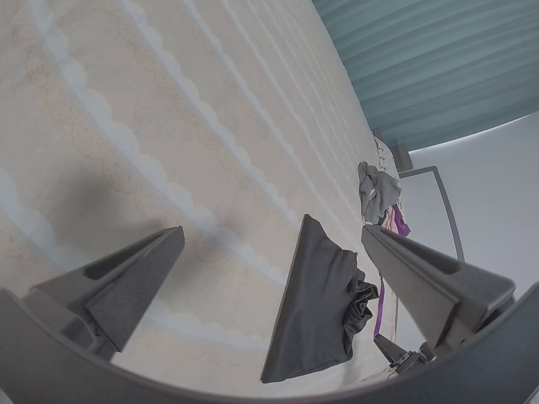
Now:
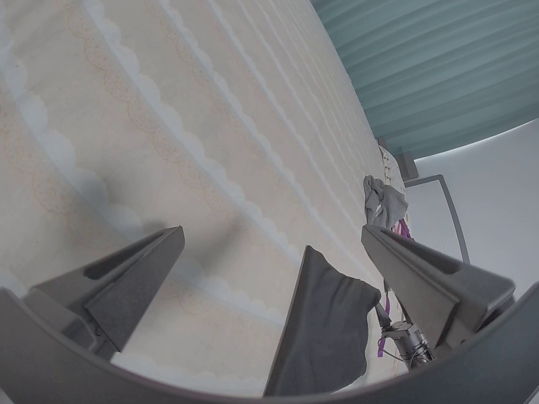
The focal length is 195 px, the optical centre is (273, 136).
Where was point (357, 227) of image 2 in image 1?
[352, 207]
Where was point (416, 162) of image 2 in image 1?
[410, 153]
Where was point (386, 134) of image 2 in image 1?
[381, 126]
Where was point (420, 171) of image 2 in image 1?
[415, 162]
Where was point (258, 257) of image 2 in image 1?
[262, 216]
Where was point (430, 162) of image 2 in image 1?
[424, 154]
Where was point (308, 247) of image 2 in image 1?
[306, 216]
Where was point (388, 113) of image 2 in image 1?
[383, 105]
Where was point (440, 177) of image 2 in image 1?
[433, 169]
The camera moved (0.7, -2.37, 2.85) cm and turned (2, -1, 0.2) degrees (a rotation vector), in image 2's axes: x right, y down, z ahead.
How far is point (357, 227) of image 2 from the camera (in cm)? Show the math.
Match in image 1: (352, 207)
Lens distortion: too large to triangulate
Estimated depth ≈ 44.1 cm
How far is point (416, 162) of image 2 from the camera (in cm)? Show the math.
Match in image 1: (410, 153)
Lens distortion: too large to triangulate
Estimated depth ≈ 161.7 cm
